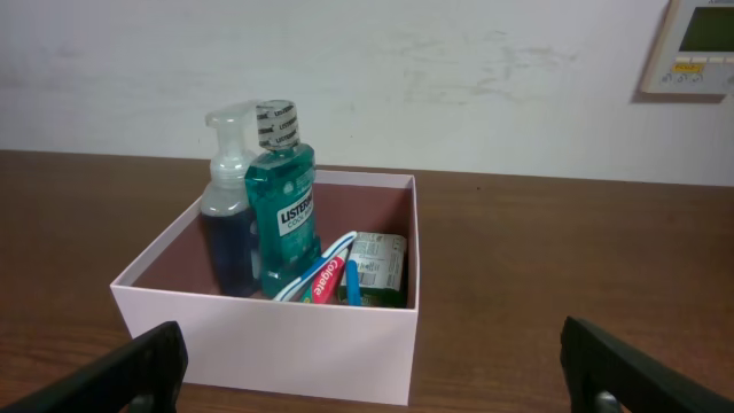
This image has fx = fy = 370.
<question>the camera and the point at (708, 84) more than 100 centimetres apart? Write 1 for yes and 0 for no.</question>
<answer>0</answer>
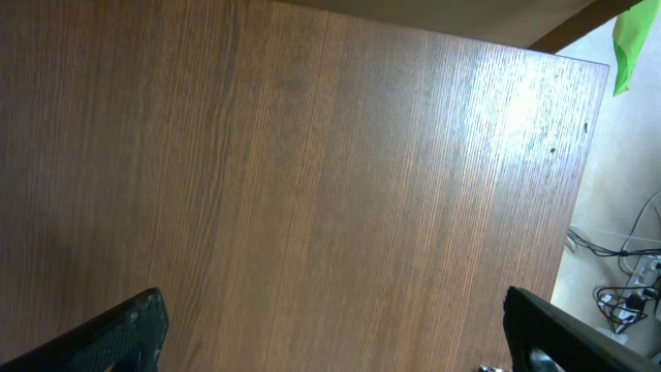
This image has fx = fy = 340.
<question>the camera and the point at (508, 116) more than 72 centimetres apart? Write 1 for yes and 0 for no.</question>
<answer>0</answer>
